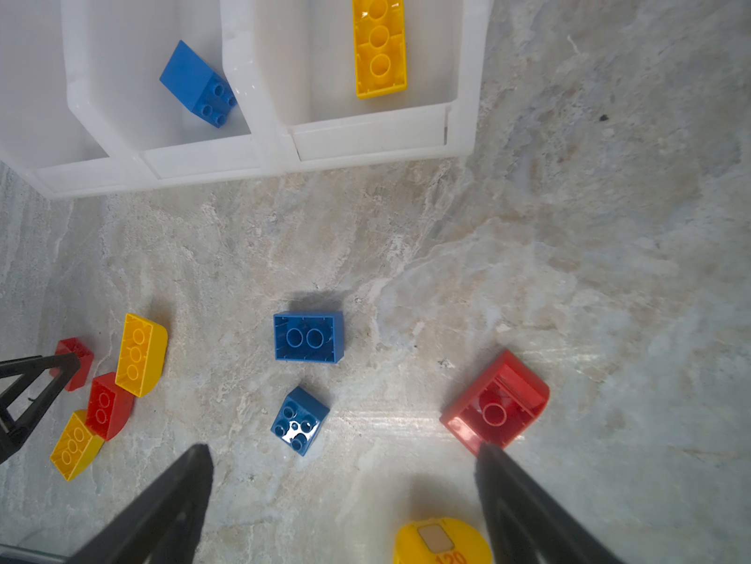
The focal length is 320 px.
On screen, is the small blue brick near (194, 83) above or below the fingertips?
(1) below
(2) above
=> (2) above
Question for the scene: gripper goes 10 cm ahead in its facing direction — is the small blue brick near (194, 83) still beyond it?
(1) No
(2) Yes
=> (2) Yes
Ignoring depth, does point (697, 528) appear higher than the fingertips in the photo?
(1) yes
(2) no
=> (2) no
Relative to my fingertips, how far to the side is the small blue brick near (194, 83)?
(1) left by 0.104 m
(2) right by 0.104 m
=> (1) left by 0.104 m
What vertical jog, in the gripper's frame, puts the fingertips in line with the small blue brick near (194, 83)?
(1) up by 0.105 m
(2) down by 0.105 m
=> (1) up by 0.105 m
